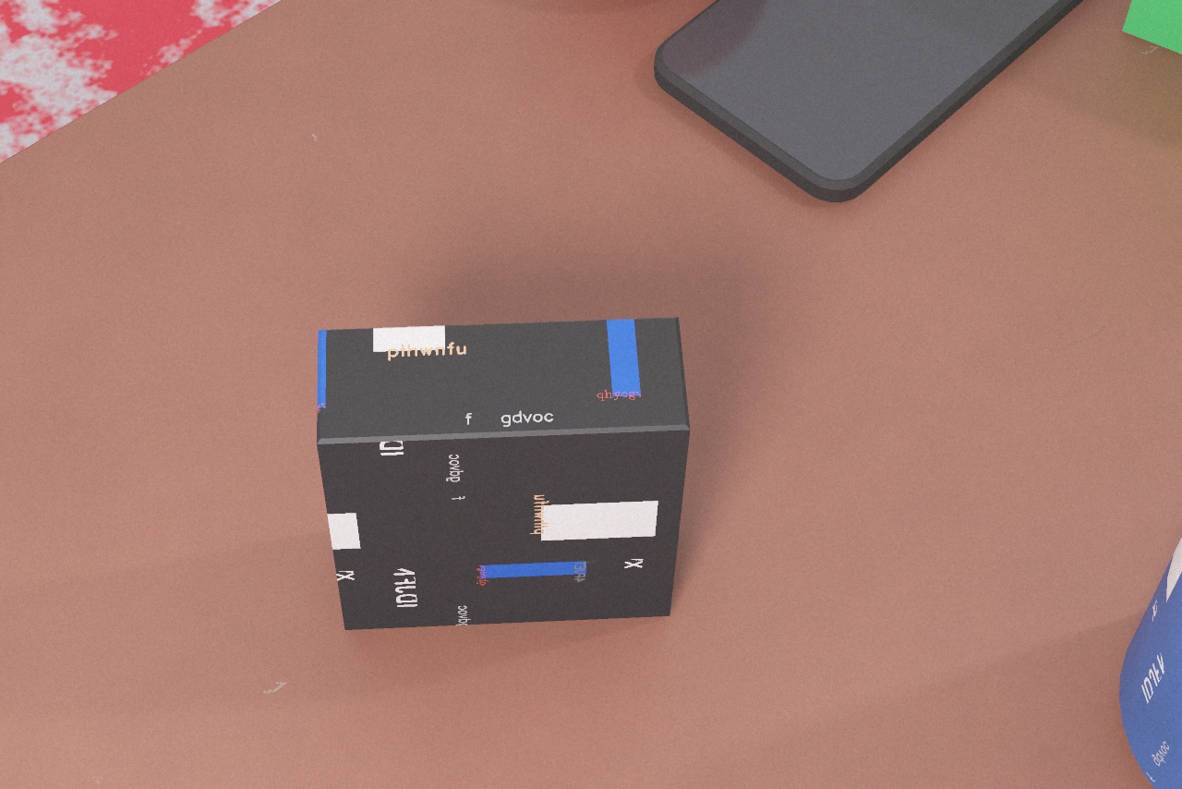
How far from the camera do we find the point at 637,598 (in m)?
0.49

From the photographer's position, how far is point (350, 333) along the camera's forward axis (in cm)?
44.7

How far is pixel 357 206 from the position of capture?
0.57 m

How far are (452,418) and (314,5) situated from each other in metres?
0.21

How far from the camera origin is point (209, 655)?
0.49m

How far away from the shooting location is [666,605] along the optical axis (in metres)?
0.50

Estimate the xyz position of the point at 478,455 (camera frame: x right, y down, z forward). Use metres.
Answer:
(-0.023, 0.012, 0.439)

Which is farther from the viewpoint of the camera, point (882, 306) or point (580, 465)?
point (882, 306)

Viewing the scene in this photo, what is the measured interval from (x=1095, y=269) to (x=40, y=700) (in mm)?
282

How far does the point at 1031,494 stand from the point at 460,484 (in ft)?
0.50

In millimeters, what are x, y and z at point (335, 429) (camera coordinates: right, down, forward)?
(-51, 7, 433)

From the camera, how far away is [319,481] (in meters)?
0.52

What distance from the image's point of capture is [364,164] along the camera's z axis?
575mm

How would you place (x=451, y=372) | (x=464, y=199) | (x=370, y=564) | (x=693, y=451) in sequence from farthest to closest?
(x=464, y=199) → (x=693, y=451) → (x=370, y=564) → (x=451, y=372)

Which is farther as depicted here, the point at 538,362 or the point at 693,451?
the point at 693,451

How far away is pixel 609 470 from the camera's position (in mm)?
447

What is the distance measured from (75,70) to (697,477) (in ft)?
3.83
